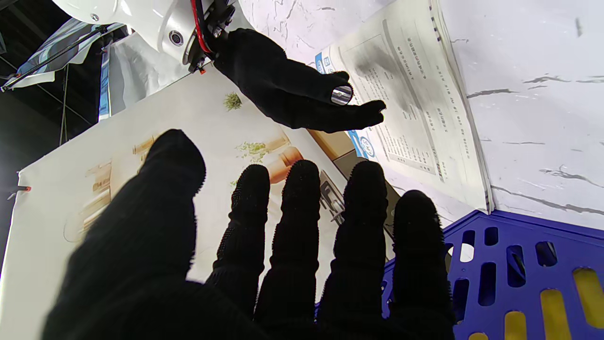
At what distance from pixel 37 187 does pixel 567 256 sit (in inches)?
59.00

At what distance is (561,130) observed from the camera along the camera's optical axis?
15.4 centimetres

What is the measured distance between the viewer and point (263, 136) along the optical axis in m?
0.850

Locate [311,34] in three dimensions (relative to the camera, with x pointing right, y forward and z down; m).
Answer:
(0.032, 0.424, -0.238)

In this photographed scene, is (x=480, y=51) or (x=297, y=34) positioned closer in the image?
(x=480, y=51)

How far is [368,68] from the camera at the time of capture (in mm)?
304

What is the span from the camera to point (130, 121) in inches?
43.33

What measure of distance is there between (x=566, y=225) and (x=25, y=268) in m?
1.283

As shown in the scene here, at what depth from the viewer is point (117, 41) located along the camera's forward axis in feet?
9.089

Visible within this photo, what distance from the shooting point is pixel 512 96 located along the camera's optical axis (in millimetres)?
171

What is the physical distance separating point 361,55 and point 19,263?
1216 mm

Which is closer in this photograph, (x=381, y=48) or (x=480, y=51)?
(x=480, y=51)

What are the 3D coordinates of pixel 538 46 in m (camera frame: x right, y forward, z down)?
(0.138, 0.142, -0.074)

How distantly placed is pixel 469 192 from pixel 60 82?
539.4cm

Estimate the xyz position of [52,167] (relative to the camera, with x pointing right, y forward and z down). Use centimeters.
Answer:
(-101.7, 108.1, -4.7)

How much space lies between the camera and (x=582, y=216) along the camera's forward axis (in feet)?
0.554

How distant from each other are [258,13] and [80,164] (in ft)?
3.079

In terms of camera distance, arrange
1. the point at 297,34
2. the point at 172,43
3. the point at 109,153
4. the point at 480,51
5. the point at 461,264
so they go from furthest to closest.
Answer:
the point at 109,153, the point at 297,34, the point at 172,43, the point at 461,264, the point at 480,51

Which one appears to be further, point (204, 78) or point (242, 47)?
point (204, 78)

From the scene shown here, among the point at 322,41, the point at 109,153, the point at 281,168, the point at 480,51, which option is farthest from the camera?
the point at 109,153

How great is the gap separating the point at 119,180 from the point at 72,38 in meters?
1.118

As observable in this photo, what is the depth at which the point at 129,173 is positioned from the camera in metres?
0.939

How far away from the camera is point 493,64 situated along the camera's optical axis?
17.1cm
